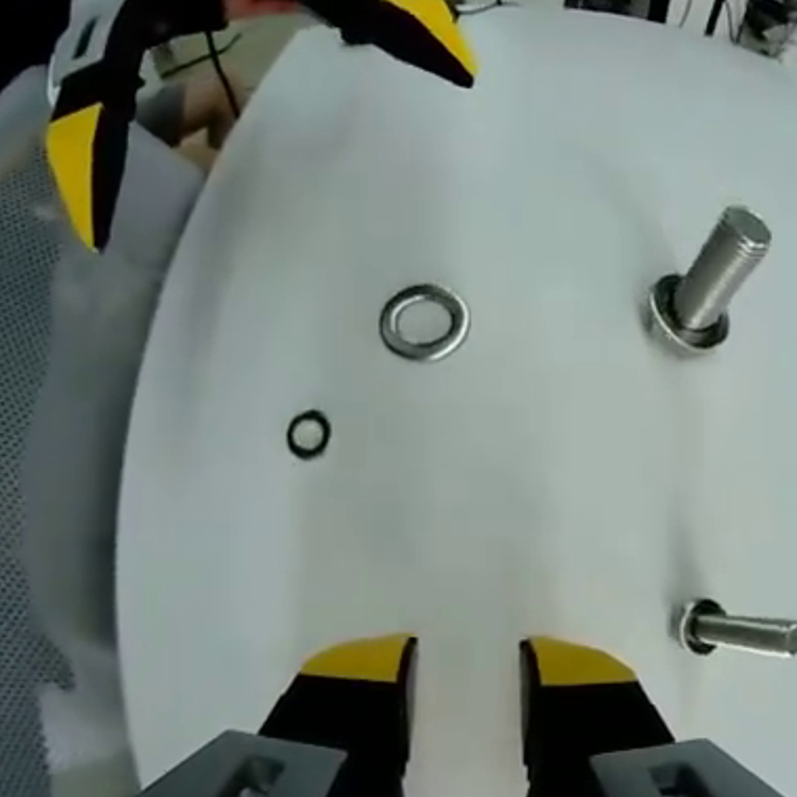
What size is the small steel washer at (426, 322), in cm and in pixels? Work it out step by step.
Actual span ≈ 3.5 cm
Edge pixels: (381, 322), (469, 322)
Span in the image = 469 - 381 = 88 px
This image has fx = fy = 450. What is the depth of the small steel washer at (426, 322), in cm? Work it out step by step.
Depth = focal length · actual span / span in the image = 450 · 3.5 / 88 = 17.9 cm
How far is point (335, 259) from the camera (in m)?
0.184
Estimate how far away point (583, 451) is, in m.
0.153
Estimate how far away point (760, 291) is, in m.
0.169
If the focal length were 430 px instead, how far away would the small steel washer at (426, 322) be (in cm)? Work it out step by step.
Depth = focal length · actual span / span in the image = 430 · 3.5 / 88 = 17.1 cm
